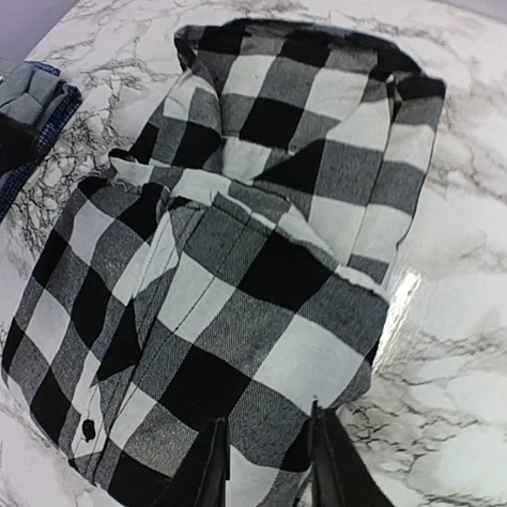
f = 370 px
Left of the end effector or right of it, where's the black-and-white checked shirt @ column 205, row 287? Left
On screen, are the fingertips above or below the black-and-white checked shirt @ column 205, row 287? Below
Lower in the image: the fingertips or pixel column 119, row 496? Pixel column 119, row 496
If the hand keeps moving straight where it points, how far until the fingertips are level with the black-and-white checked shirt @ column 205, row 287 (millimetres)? 103 mm
